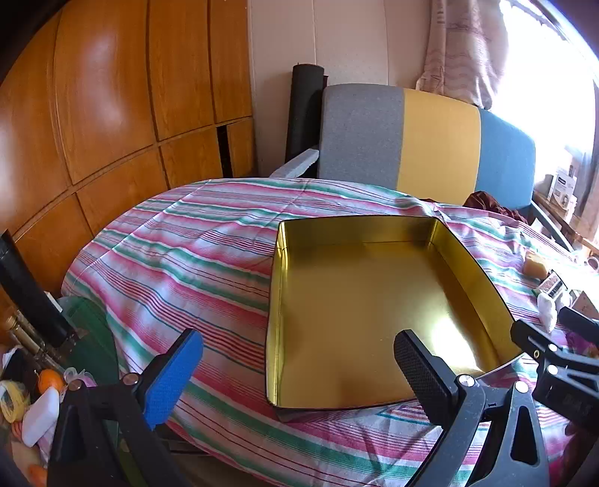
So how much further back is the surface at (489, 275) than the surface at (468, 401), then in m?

0.250 m

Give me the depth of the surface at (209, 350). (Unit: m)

0.238 m

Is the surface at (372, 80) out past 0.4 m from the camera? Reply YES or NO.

YES

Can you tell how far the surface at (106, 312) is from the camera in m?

0.264 m

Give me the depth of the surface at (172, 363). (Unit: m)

0.077 m

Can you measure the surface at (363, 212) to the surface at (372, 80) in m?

1.008 m

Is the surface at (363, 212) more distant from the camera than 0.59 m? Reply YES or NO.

NO

